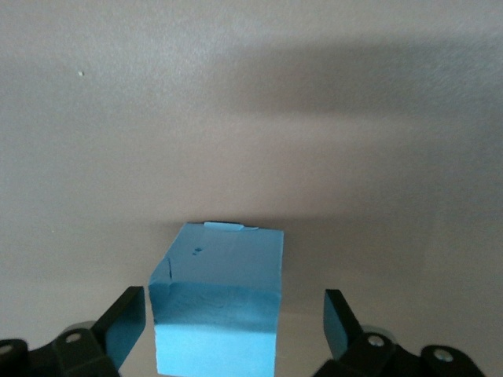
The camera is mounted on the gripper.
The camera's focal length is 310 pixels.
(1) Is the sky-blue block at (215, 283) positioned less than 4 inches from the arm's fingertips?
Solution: Yep
